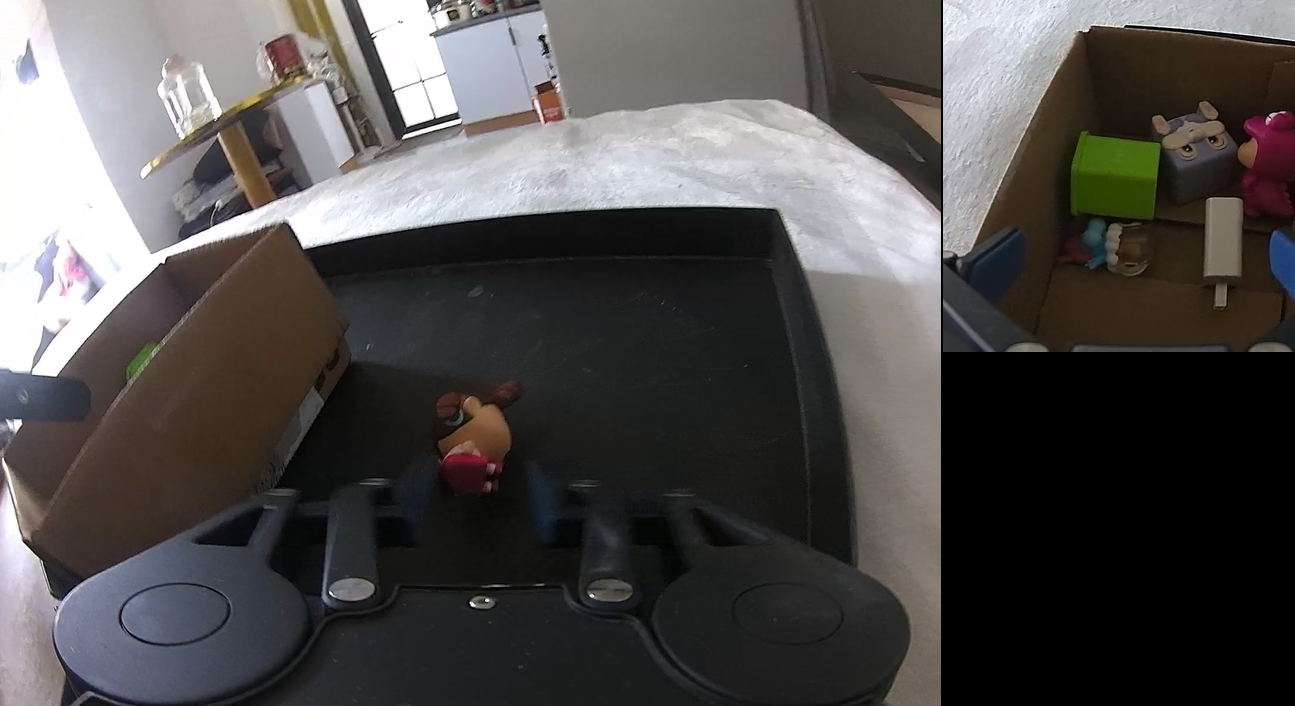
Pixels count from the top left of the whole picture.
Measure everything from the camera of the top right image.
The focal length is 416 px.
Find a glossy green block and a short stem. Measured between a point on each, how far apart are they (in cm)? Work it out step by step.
Glossy green block: pixel (1116, 175), depth ≈ 23.1 cm
Short stem: pixel (1220, 295), depth ≈ 21.2 cm
Gap across the image ≈ 8.7 cm
Depth gap = 23.1 - 21.2 = 1.9 cm
Distance = √(gap across the image² + depth gap²) = √(8.7² + 1.9²) = 8.9 cm
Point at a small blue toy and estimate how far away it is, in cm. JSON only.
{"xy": [1093, 242], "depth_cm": 23.5}
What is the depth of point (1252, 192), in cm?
24.5
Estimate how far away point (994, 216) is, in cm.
17.6
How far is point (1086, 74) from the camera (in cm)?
27.1
